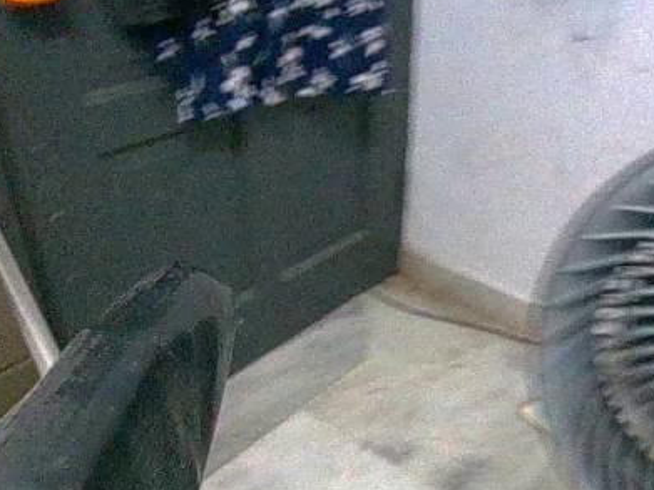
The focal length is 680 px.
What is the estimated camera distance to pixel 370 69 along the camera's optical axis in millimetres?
1116

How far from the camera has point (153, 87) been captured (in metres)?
0.979

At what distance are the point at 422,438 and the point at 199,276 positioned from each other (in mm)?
1096

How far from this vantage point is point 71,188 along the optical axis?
3.097 feet

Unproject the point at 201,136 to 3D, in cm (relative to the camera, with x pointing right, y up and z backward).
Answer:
(-18.6, 16.3, -106.0)

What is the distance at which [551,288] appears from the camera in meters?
0.349

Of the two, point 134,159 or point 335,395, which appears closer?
point 134,159

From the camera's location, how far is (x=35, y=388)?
69 mm

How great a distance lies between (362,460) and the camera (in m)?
1.093

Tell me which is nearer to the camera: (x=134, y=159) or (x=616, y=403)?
(x=616, y=403)

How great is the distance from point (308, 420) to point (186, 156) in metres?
0.485

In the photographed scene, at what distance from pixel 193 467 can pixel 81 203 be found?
93.2cm

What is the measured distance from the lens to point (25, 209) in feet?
3.003

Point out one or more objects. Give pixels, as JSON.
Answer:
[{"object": "dark door", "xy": [191, 189]}]

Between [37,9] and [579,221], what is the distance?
0.741 meters

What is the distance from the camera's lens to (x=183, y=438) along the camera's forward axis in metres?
0.080

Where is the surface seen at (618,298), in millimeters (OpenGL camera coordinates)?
(149, -27, -332)

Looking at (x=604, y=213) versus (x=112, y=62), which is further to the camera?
(x=112, y=62)
